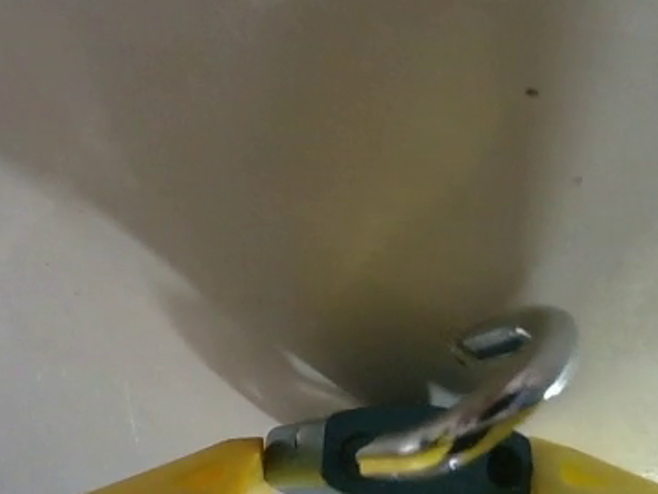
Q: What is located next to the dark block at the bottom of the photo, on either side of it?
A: There is a yellow part on each side of the dark block.
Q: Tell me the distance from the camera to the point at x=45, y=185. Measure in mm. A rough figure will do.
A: 87 mm.
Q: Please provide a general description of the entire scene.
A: The photo shows a plain, pale surface with a broad shadow cast across it and a few small dark specks. At the lower edge, a shiny, curved metal piece can be seen in front of a dark block, with yellow parts on both sides.
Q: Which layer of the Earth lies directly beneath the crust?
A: The mantle
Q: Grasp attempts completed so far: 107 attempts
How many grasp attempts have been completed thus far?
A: A total of 107 grasp attempts have been completed thus far.
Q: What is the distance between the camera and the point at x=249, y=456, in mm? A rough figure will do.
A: 87 mm.
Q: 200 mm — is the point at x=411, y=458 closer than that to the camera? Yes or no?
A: Yes.
